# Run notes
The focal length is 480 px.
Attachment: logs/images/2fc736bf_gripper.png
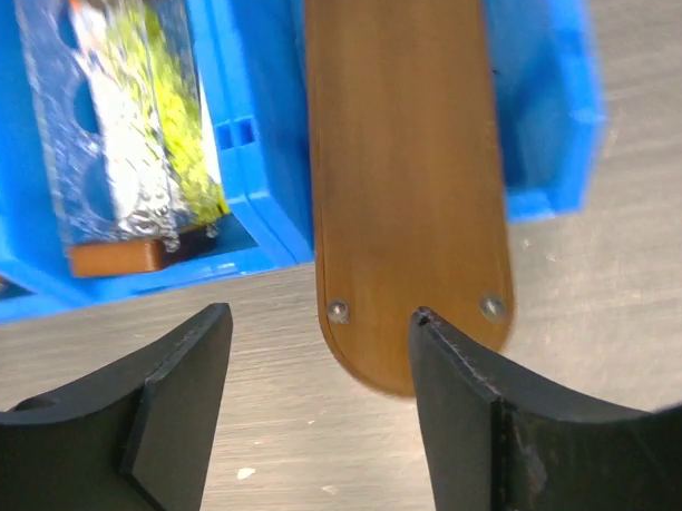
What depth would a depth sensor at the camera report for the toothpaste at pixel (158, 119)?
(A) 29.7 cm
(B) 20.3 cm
(A)
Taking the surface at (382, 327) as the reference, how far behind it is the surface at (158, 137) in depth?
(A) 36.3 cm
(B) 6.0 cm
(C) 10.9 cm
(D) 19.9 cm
(B)
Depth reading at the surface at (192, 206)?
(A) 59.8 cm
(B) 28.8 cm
(B)
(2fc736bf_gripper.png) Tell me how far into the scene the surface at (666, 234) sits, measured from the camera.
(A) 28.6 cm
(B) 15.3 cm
(A)
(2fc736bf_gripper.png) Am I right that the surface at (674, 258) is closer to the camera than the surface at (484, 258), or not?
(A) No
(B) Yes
(A)
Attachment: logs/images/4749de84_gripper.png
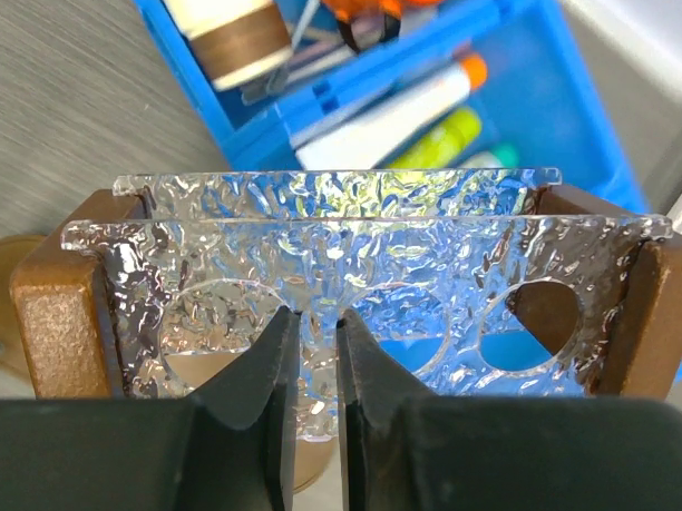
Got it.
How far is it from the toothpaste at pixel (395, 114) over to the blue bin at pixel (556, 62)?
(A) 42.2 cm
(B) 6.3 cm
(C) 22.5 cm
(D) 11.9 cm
(D)
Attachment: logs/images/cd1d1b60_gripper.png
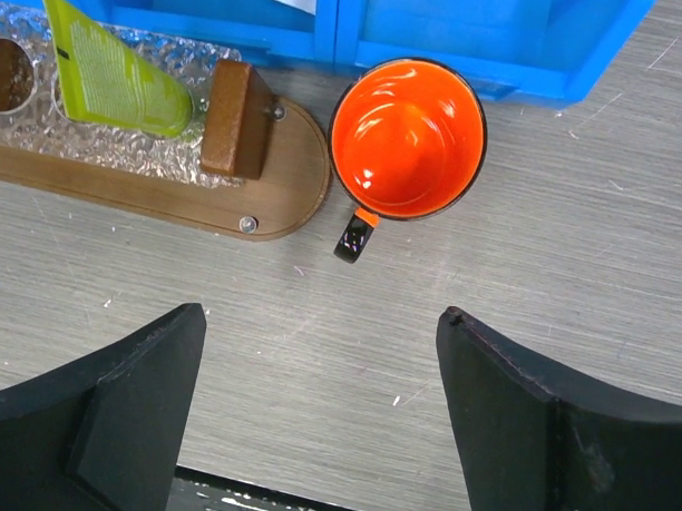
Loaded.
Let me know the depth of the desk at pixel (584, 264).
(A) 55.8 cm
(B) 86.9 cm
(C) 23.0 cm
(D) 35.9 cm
(D)
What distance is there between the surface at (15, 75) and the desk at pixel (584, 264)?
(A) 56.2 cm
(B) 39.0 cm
(B)
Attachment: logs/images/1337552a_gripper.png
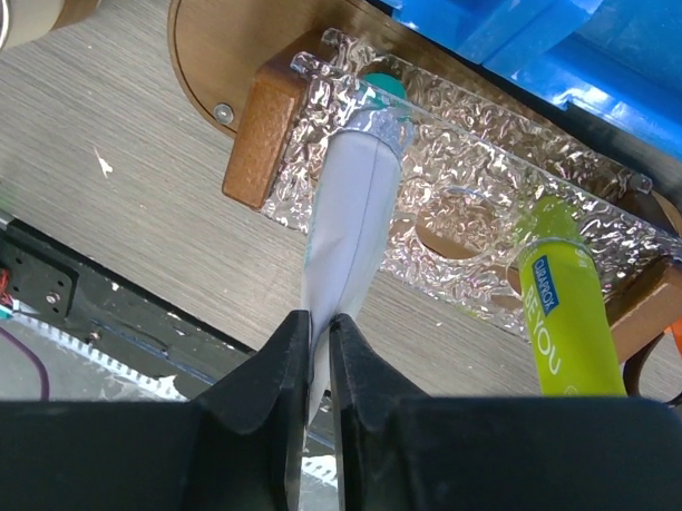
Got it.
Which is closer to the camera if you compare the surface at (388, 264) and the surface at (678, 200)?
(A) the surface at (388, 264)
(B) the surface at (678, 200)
(A)
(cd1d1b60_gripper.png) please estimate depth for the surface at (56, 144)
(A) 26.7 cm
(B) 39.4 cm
(A)
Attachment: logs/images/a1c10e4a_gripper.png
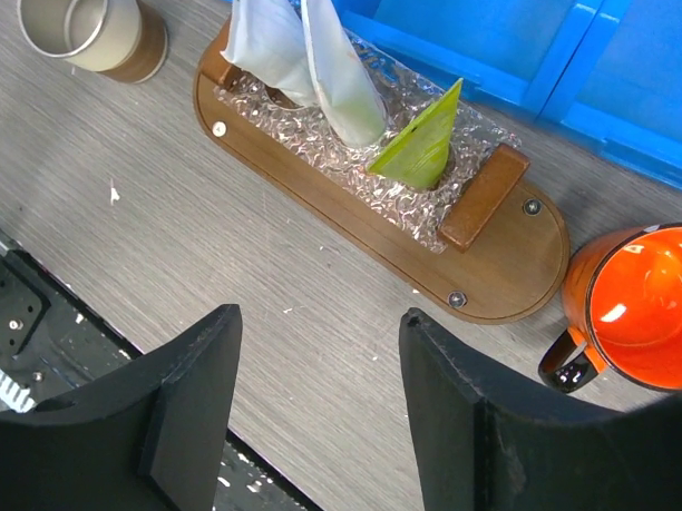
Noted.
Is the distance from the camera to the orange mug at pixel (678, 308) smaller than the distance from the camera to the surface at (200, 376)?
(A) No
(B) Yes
(A)
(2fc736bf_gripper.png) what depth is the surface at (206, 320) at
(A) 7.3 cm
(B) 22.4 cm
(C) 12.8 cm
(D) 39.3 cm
(C)
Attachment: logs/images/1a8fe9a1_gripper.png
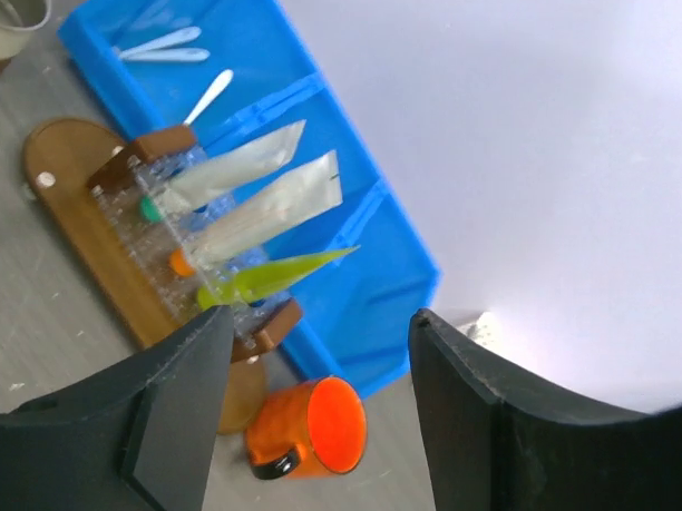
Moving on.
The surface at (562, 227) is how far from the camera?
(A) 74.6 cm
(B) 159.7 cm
(A)
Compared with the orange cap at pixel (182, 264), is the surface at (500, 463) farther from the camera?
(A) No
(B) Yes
(A)
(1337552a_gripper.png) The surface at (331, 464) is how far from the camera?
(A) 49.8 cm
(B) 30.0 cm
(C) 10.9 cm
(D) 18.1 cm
(A)
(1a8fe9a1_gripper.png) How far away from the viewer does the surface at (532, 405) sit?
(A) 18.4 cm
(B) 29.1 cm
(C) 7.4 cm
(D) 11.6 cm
(C)
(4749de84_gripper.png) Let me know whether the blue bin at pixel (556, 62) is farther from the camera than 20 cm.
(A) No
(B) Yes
(B)
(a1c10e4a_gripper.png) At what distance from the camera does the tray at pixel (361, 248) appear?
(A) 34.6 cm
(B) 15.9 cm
(A)
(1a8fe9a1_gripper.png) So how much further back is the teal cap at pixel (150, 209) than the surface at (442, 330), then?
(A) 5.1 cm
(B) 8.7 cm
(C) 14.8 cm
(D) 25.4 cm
(D)
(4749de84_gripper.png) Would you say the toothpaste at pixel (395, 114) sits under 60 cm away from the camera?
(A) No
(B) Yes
(B)
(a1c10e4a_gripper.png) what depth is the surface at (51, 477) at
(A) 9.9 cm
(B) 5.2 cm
(B)
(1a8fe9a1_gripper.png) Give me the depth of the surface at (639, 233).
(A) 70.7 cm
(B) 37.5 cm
(A)
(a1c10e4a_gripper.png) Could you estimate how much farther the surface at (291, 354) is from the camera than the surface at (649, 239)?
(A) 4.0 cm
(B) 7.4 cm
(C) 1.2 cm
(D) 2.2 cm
(B)
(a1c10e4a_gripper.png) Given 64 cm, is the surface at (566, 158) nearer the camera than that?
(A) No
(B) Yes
(B)
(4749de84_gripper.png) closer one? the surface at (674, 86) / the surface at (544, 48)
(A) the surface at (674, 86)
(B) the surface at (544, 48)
(B)
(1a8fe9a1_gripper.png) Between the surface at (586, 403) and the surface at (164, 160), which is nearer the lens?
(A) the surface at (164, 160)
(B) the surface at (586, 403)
(B)
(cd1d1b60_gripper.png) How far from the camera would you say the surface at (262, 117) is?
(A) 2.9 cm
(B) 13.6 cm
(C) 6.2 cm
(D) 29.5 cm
(D)
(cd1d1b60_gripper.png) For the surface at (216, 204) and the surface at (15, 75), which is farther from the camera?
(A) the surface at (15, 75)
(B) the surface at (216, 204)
(B)
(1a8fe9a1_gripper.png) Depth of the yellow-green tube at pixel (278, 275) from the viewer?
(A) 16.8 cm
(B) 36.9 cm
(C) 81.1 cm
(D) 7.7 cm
(B)
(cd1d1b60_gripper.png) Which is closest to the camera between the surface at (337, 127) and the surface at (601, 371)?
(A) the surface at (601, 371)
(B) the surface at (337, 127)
(B)
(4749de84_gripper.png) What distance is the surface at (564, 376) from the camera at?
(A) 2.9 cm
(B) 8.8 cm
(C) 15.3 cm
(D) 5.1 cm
(C)
